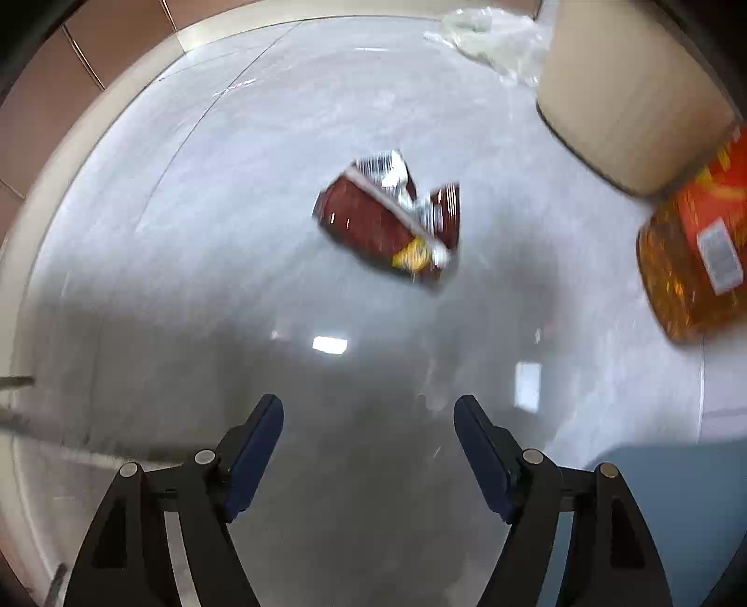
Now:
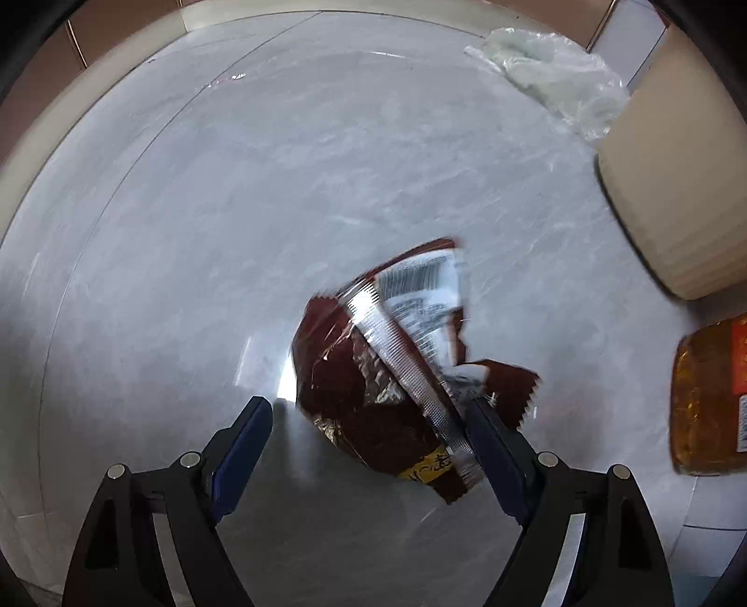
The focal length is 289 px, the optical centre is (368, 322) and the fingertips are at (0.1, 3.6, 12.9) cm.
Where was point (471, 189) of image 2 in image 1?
[425, 126]
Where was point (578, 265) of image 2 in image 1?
[515, 164]
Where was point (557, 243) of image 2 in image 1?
[496, 152]
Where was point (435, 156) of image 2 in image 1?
[398, 111]
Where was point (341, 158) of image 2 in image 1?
[336, 121]
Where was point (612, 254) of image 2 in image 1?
[549, 157]
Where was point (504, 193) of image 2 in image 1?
[450, 126]
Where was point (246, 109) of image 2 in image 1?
[263, 102]
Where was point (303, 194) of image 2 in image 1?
[312, 143]
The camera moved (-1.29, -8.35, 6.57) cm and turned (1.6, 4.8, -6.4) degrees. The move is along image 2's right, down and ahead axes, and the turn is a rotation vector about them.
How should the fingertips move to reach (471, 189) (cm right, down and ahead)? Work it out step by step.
In image 1: (425, 126)
Lens distortion: too large to triangulate
Estimated depth: about 16.0 cm
Right of the camera: about 6.5 cm
Down from the camera: about -8.4 cm
Offset = (right, down, depth) - fingertips = (6.5, -8.4, 16.0) - (0.1, 3.6, 12.9) = (6.4, -12.0, 3.1) cm
Would closing now pinch that exact spot? no
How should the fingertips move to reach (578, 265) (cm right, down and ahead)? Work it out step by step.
In image 1: (515, 164)
Lens distortion: large, but it mostly cancels out here
Without the rotation = (515, 164) rotated by (-1.6, -4.8, 6.4) degrees = (499, 195)
Shift in x = 499 - 578 = -79 px
Pixels from centre = 499 - 368 = 131 px
Depth = (focal length * move right - pixels from centre * move ahead) / shift = (289 * (-1.29) - 131 * 6.57) / (-79) = (-372.81 - 860.67) / (-79) = -1233.48 / (-79) = 15.6 cm
Right of the camera: about 14.3 cm
Down from the camera: about -3.9 cm
Offset = (right, down, depth) - fingertips = (14.3, -3.9, 15.6) - (0.1, 3.6, 12.9) = (14.2, -7.5, 2.7) cm
Would closing now pinch that exact spot? no
